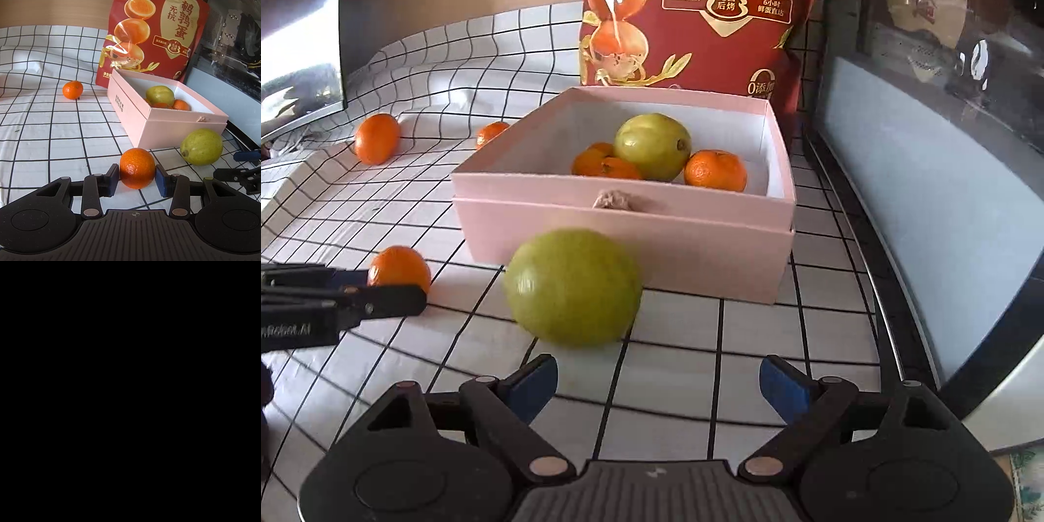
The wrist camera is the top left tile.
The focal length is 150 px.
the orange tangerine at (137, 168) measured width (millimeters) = 34
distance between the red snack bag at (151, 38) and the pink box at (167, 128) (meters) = 0.255
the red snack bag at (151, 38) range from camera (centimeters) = 32.3
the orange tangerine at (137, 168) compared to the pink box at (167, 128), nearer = orange tangerine
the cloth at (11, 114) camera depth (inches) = 7.9
